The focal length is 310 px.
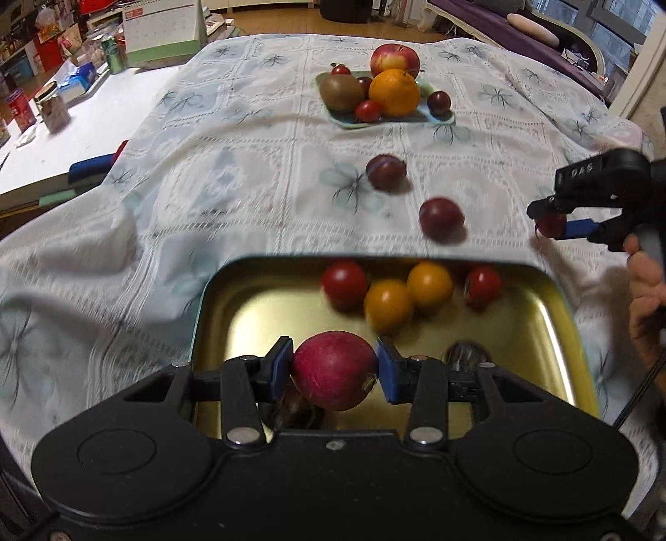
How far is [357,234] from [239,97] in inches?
11.70

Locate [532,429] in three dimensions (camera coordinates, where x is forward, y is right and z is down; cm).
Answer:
(5.5, 4.5, 3.7)

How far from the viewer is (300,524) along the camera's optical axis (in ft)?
0.12

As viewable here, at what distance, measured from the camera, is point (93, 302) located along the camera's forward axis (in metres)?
0.16

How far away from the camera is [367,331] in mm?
237

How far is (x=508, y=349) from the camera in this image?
0.770 feet

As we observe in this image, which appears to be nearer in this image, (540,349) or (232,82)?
(540,349)

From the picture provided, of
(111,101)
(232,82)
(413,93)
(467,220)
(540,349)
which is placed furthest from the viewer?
(111,101)

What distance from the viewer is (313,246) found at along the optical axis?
26.1 centimetres

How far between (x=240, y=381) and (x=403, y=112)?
390 millimetres

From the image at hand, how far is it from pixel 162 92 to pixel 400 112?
56.5 cm

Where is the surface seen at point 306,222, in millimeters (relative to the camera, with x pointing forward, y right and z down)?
(271, -27, -43)

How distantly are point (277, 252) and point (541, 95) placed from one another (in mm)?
696

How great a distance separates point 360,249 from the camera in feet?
0.90

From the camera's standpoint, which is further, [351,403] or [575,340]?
[575,340]

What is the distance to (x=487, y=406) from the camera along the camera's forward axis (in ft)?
0.23

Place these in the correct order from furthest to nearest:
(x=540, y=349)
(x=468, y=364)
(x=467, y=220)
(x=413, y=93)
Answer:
(x=413, y=93) → (x=467, y=220) → (x=540, y=349) → (x=468, y=364)

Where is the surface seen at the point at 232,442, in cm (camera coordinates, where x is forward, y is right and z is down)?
(5.7, -2.2, 3.7)

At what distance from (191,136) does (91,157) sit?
382mm

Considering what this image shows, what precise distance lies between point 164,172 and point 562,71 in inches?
59.44

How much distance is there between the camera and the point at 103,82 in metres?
0.66

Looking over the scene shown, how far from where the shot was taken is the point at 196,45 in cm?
63.7

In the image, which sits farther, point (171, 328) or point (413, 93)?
point (413, 93)
